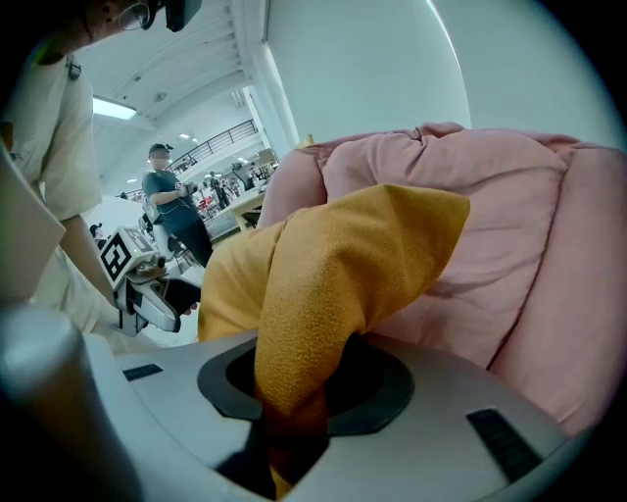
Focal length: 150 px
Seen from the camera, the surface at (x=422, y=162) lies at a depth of 139 mm.
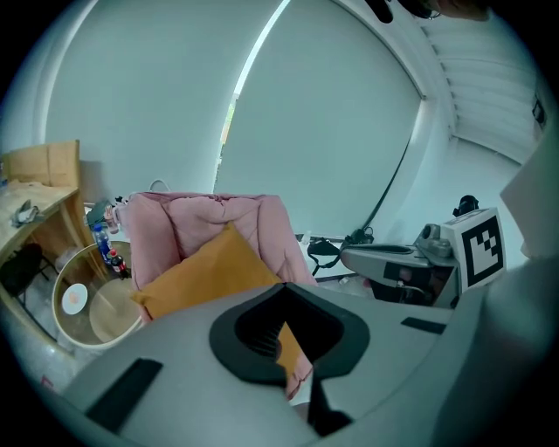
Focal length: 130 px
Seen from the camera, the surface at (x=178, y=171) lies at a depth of 679 mm.
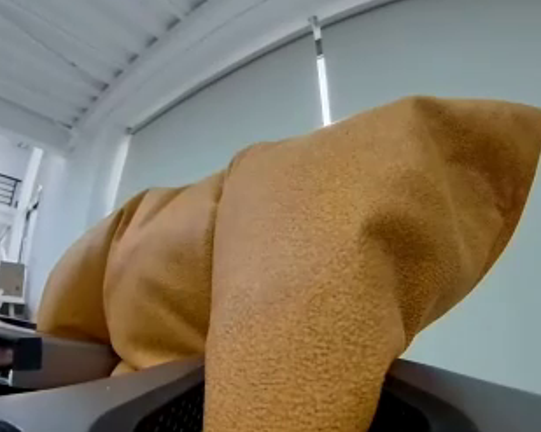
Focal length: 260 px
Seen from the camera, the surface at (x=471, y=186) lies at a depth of 90 mm.
